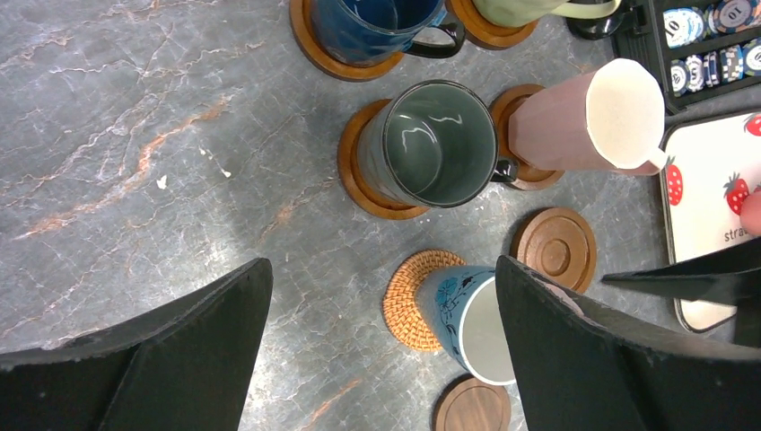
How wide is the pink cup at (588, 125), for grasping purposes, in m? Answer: 0.07 m
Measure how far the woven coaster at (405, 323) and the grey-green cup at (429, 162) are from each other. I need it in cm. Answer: 15 cm
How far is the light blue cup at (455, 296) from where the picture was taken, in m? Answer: 0.28 m
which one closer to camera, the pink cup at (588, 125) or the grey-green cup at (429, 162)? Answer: the pink cup
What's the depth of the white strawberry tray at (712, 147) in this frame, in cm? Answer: 50 cm
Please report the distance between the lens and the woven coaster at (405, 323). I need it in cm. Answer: 37 cm
